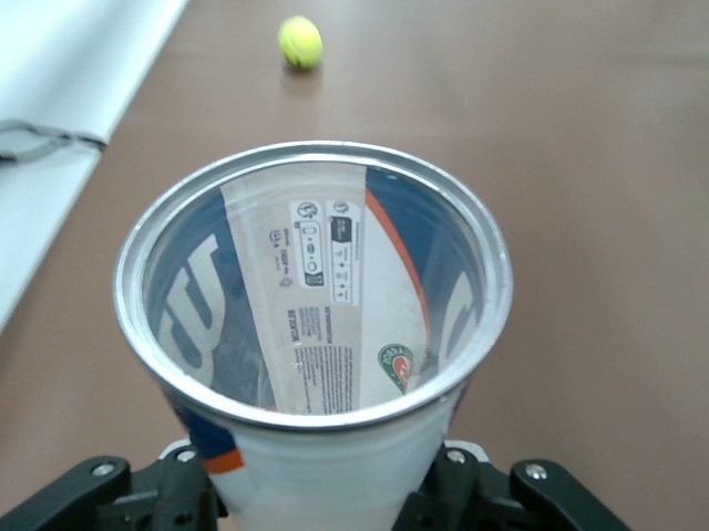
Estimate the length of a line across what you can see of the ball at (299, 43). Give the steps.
True span ≈ 6.6 cm
Edges: (281, 50), (321, 36)
Apparent span = √((321 − 281)² + (50 − 36)²) = 42 px
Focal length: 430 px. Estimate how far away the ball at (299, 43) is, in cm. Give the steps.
Distance = focal length × true span ÷ apparent span = 430 × 6.6 ÷ 42 = 67.6 cm
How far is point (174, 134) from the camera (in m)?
0.59
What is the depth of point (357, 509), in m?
0.10
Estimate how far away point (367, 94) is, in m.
0.65
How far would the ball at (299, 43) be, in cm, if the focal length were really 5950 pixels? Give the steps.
Distance = focal length × true span ÷ apparent span = 5950 × 6.6 ÷ 42 = 935.0 cm
